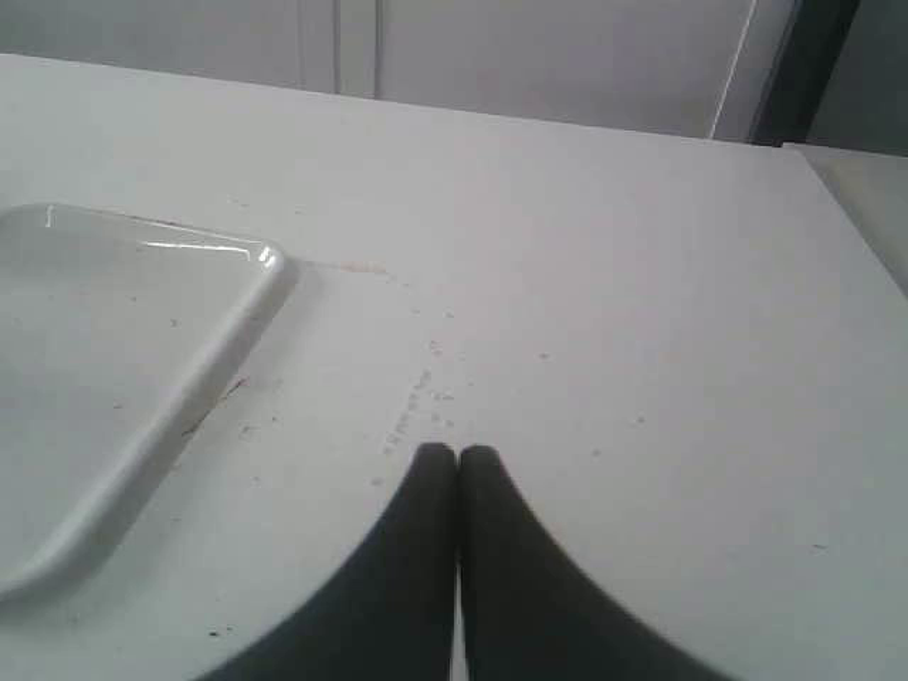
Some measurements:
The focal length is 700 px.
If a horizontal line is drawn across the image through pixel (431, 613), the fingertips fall above it.
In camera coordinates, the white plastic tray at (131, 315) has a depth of 0.417 meters.
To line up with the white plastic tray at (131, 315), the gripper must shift left.
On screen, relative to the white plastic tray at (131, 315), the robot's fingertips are lower.
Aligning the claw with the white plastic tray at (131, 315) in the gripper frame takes 0.188 meters to the left and 0.077 meters down.
